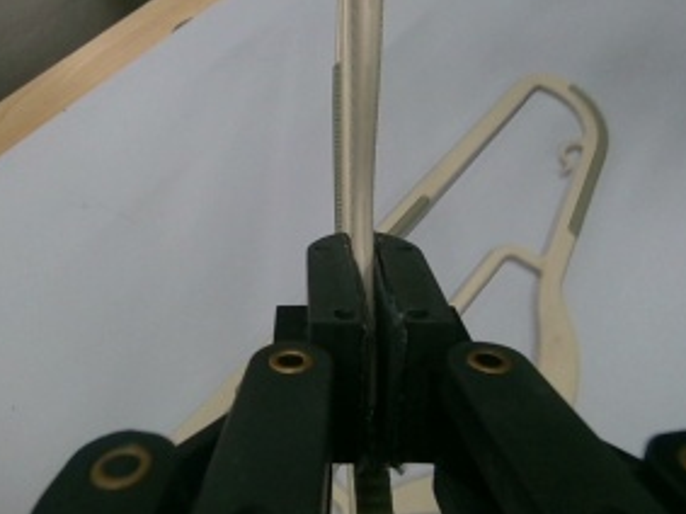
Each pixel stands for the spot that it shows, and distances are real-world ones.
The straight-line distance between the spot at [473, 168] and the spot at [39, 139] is 11.9 in.
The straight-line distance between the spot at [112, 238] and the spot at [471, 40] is 11.2 in.
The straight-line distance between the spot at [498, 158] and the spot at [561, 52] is 4.4 in.
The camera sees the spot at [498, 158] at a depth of 12.6 in.
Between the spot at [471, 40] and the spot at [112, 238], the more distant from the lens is the spot at [471, 40].
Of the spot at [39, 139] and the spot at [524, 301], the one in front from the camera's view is the spot at [524, 301].
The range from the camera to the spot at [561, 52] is 14.5 in.
